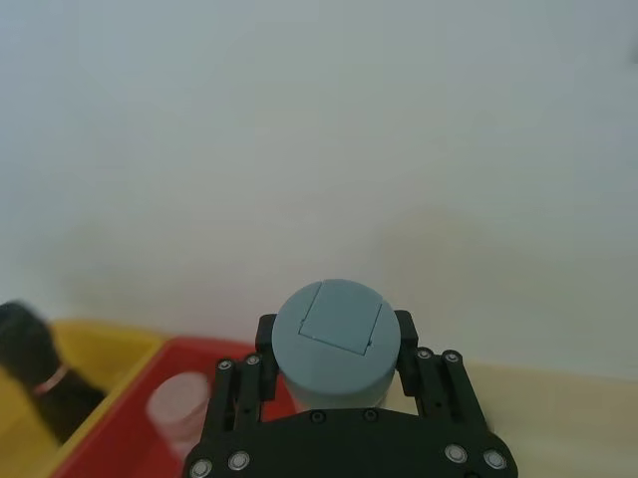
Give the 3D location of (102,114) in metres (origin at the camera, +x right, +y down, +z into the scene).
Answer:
(-0.174, -0.100, 0.310)

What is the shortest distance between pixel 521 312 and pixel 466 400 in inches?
7.51

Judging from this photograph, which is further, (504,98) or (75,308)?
(75,308)

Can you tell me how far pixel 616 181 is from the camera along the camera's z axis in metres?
0.220

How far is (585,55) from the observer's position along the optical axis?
7.53 inches

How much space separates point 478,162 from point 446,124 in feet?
0.102

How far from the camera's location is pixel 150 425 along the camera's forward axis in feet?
1.255

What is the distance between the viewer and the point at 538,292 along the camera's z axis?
0.274 meters

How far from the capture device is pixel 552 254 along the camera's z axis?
25.5 cm

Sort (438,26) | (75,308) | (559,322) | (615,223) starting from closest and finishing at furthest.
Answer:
(438,26)
(615,223)
(559,322)
(75,308)

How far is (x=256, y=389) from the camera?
0.134 m

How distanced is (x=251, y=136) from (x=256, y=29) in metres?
0.071

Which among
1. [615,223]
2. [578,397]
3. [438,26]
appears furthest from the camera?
[578,397]

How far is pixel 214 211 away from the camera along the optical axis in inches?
13.04

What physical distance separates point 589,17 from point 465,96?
0.063 meters

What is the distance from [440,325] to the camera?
1.055 ft

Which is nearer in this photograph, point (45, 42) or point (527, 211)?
point (527, 211)

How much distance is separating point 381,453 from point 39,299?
546mm

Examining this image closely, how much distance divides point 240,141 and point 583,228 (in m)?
0.234

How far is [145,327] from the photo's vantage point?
44.9cm

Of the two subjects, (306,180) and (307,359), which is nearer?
(307,359)

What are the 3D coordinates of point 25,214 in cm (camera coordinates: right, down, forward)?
(-31.3, -2.6, 41.1)

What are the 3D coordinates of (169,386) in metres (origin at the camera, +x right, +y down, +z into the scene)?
(-0.133, 0.130, 0.343)
